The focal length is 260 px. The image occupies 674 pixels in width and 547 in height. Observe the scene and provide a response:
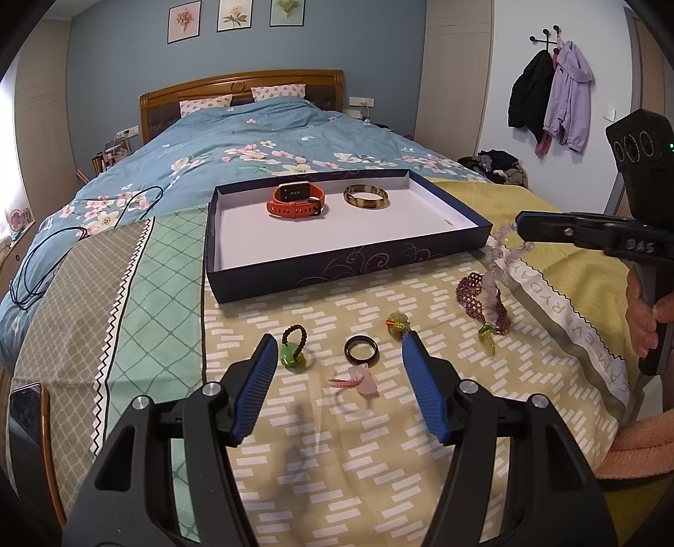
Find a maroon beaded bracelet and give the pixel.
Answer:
(480, 301)

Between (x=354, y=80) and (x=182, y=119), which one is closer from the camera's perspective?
(x=182, y=119)

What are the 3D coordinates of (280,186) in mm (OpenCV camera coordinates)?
(-76, -108, 312)

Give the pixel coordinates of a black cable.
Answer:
(46, 253)

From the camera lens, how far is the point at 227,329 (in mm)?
171

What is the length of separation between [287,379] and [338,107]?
236.1 centimetres

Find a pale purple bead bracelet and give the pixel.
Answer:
(495, 261)

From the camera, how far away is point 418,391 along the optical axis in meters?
0.091

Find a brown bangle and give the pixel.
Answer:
(365, 197)

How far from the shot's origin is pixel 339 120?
1526mm

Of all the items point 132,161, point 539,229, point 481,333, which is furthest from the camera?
point 132,161

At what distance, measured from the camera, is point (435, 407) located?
2.81 inches

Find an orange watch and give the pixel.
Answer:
[296, 200]

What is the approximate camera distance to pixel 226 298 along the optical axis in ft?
0.619

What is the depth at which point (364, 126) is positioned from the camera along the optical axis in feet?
4.488

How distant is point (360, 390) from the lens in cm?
14.4

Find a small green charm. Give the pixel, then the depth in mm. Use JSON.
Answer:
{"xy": [487, 335], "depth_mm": 176}

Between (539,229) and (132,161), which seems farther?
(132,161)

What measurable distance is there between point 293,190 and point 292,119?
4.828ft

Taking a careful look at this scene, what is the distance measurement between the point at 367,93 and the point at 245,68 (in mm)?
1158

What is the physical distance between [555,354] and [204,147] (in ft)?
3.396

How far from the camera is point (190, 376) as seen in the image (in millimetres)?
136

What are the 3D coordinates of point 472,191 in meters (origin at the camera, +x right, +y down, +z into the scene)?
(0.247, -0.148, 0.421)
